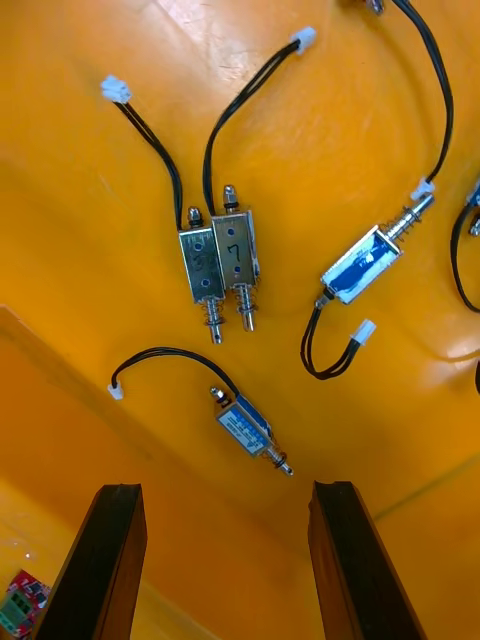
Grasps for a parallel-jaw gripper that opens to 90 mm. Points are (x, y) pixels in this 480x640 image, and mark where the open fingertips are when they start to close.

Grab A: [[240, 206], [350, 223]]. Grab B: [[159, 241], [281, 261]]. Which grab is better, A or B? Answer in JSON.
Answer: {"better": "B", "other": "finger_hits_object"}

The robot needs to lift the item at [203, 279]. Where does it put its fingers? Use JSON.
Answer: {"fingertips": [[165, 176], [278, 196]]}

